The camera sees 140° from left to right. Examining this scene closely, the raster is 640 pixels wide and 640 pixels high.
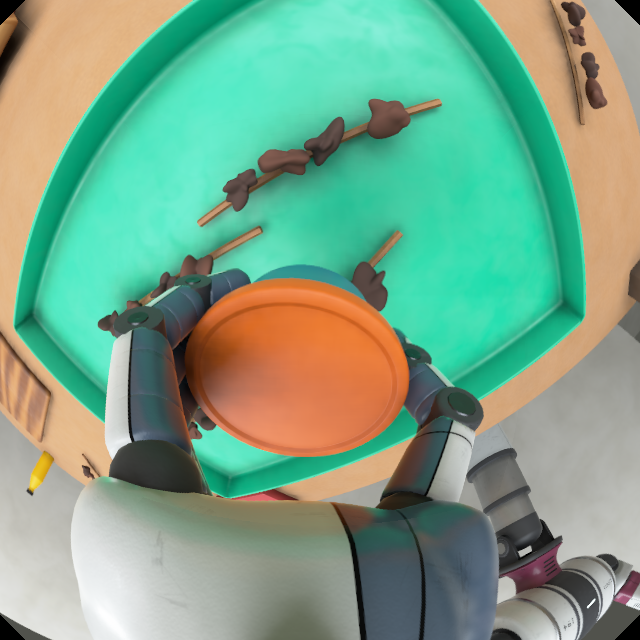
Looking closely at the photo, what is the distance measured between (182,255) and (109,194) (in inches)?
4.06

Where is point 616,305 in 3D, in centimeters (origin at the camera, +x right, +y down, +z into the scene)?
(54.4, -2.7, 25.5)

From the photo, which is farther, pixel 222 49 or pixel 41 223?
pixel 41 223

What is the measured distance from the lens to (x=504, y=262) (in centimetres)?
21.8

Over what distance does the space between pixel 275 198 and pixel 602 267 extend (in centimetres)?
45.8

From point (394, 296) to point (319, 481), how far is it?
0.385 meters

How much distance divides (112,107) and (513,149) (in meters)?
0.352

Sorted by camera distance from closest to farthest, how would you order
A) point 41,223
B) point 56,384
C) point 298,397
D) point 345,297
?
1. point 345,297
2. point 298,397
3. point 41,223
4. point 56,384

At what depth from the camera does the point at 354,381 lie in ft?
0.326

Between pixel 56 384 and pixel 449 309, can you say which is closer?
pixel 449 309

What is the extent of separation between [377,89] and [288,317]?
0.194 meters

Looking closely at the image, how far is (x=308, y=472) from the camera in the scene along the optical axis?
328 millimetres

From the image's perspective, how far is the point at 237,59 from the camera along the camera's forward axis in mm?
125

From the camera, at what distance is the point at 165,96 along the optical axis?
0.133 meters

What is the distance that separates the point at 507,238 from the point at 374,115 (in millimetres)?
177

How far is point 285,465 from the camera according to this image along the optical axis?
36.4 cm

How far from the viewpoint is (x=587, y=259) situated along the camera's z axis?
0.216 m

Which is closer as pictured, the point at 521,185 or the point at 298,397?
the point at 298,397

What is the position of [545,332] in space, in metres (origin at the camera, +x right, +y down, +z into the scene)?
(0.278, 0.015, 0.239)

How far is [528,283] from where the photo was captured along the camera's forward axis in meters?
0.230

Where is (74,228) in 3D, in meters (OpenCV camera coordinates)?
(-0.262, -0.098, 0.180)

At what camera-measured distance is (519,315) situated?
25.1 centimetres

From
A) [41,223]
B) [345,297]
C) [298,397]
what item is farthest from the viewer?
[41,223]
